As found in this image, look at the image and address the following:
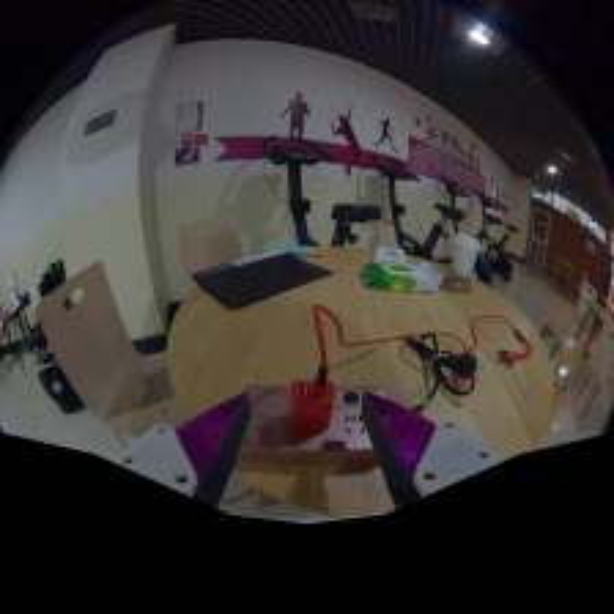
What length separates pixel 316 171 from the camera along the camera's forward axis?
78.46 inches

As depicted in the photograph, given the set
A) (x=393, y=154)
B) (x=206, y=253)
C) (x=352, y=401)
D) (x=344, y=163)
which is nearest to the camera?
(x=352, y=401)

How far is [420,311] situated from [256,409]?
408 millimetres

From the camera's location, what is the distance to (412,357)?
0.35 m

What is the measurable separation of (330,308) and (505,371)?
0.37 metres

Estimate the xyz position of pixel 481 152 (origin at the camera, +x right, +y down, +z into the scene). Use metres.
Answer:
(3.403, -3.018, 2.903)

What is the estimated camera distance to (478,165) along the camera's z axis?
300.3 cm

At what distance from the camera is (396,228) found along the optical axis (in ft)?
7.16

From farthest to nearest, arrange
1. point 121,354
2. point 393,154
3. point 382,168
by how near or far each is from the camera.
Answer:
point 393,154 > point 382,168 > point 121,354

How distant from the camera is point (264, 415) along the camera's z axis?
21.7 cm

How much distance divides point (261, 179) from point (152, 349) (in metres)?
1.64

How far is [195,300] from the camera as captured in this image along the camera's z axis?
50.4 cm

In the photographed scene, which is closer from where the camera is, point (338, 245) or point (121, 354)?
point (121, 354)

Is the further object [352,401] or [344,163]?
[344,163]

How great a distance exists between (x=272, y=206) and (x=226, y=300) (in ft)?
5.66

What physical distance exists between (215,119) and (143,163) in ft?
2.37

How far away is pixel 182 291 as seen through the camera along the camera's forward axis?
197.6cm

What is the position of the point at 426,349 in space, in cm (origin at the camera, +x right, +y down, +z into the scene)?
(19.0, 6.9, 34.5)

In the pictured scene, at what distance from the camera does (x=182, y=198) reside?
1595 mm

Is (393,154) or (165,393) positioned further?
(393,154)

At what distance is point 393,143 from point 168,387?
9.834 ft

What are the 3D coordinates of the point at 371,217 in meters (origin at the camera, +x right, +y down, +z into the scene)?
(0.335, -0.463, 1.168)

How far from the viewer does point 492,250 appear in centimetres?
339.0
